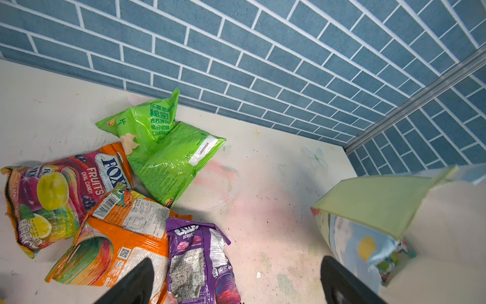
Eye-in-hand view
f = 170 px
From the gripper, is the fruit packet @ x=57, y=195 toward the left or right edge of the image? left
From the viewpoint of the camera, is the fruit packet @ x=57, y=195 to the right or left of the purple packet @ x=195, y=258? left
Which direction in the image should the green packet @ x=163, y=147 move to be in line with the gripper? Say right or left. right
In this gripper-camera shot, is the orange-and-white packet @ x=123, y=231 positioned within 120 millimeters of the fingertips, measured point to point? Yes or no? no
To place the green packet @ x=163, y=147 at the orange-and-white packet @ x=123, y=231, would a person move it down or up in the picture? down
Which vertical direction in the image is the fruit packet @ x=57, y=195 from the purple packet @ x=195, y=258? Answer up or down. up
